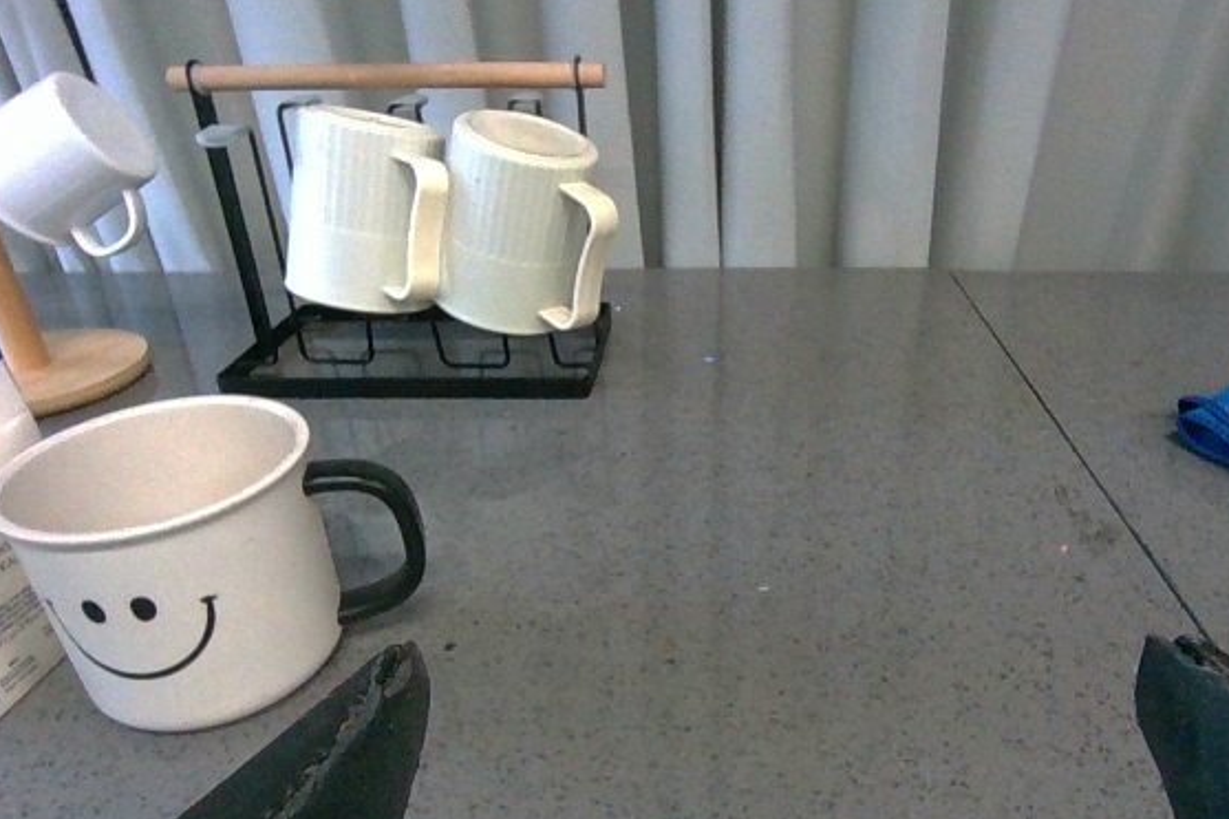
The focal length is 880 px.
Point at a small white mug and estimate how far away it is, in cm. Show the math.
Position in the image: (371, 177)
Opposite edges: (360, 312), (375, 114)
Size in the image = sqrt((375 - 360)^2 + (312 - 114)^2) = 199 px
Physical size ≈ 10.1 cm
Distance = focal length * physical size / size in the image = 880 * 10.1 / 199 = 44.7 cm
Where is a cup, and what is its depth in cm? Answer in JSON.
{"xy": [162, 524], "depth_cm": 24.8}
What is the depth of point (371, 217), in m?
0.450
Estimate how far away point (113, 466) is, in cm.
30.9
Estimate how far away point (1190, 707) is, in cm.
9.1
